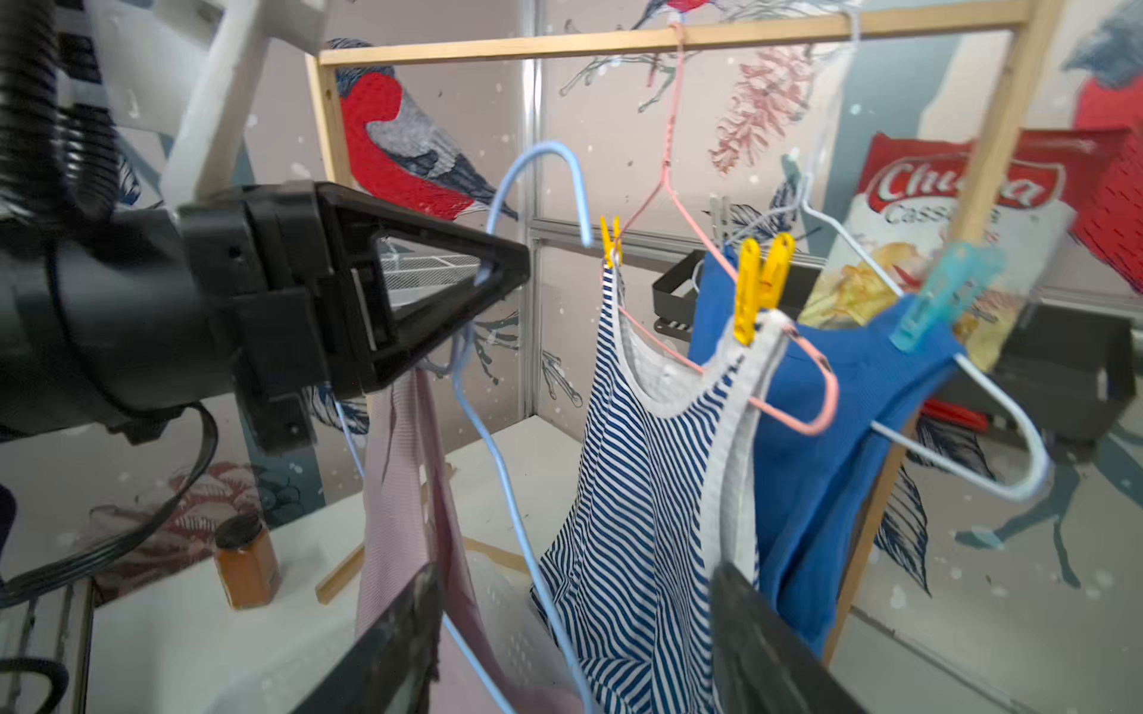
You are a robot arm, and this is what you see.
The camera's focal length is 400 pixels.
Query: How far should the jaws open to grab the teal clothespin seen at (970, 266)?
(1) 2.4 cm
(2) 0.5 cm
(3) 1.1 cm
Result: (1) 2.4 cm
